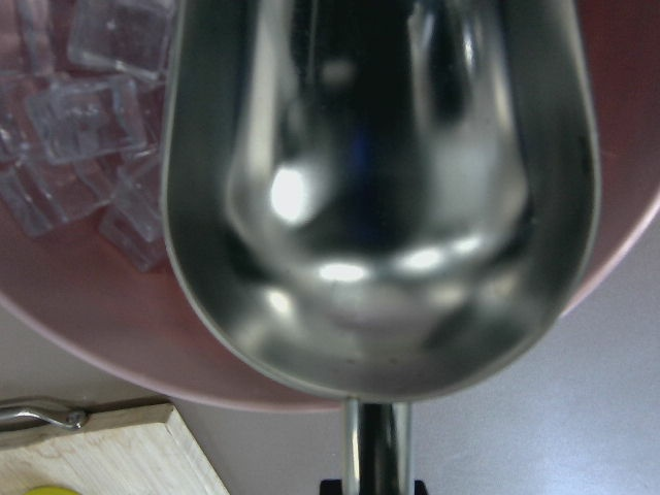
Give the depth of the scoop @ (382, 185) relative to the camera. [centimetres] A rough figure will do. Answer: ~12cm.
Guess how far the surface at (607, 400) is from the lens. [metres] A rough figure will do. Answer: ~0.29m.
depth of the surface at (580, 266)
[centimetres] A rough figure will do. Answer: ~14cm.
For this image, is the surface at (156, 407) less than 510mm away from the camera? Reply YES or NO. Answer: YES.
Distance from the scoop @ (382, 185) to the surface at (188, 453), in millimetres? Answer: ~268mm.
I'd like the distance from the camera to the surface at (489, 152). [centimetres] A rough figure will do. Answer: ~13cm.
